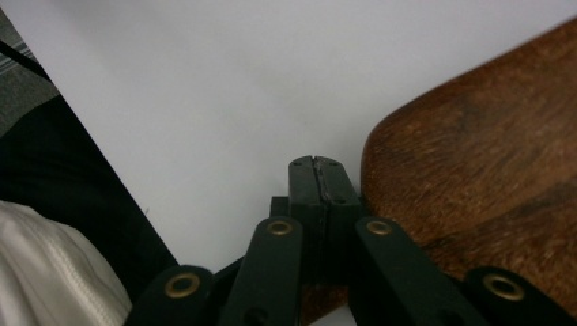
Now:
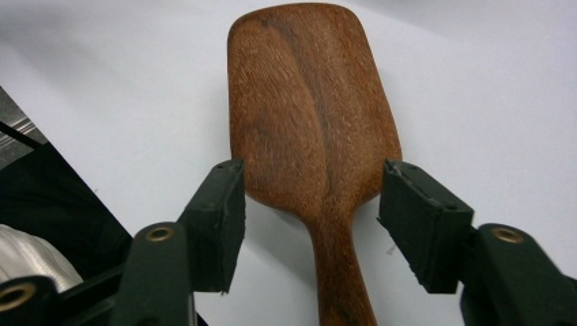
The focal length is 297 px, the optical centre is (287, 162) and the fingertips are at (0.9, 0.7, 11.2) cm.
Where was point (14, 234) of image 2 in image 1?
[42, 229]
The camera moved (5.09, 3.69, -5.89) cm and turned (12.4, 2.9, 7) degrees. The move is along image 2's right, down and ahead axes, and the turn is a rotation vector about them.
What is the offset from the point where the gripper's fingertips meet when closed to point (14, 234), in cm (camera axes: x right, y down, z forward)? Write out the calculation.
In image 1: (42, 229)
Lens distortion: small
With the camera's turn undone = (42, 229) rotated by (-12.4, -2.9, -7) degrees = (7, 342)
Parallax in y = 342 - 234 = 108 px
Pixels from centre = 342 - 162 = 180 px
Depth = (focal length × move down - pixels from centre × move ahead) / parallax = (297 × 3.69 - 180 × (-5.89)) / 108 = (1095.93 - (-1060.2)) / 108 = 2156.13 / 108 = 20.0 cm
Right of the camera ≈ -18.6 cm
Down from the camera ≈ 4.9 cm
Offset = (right, down, depth) - fingertips = (-18.6, 4.9, 20.0) - (0.9, 0.7, 11.2) = (-19.5, 4.2, 8.8) cm
Between the fingers? no
